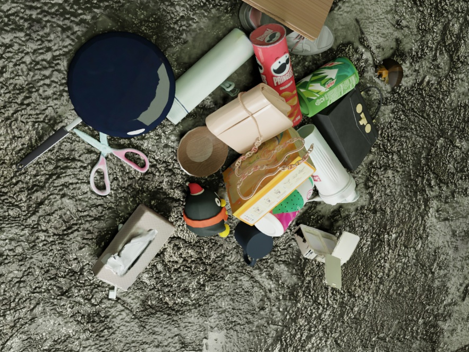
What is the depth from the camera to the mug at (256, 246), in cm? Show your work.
Edges: (234, 228), (271, 251)
True size across the view ≈ 10.6 cm
Size in pixels = √((271 - 234)² + (251 - 228)²) = 44 px
Focal length ≈ 490 px
Depth = focal length × true size / size in pixels = 490 × 10.6 / 44 = 118.0 cm
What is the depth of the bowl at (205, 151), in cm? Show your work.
Edges: (182, 137), (218, 169)
True size across the view ≈ 10.7 cm
Size in pixels = √((218 - 182)² + (169 - 137)²) = 48 px
Depth = focal length × true size / size in pixels = 490 × 10.7 / 48 = 109.2 cm
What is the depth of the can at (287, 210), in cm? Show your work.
Edges: (257, 228), (312, 180)
True size across the view ≈ 17.4 cm
Size in pixels = √((312 - 257)² + (228 - 180)²) = 73 px
Depth = focal length × true size / size in pixels = 490 × 17.4 / 73 = 116.8 cm
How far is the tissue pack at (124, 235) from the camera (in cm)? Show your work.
Edges: (159, 214), (105, 282)
True size across the view ≈ 18.8 cm
Size in pixels = √((159 - 105)² + (282 - 214)²) = 87 px
Depth = focal length × true size / size in pixels = 490 × 18.8 / 87 = 105.9 cm
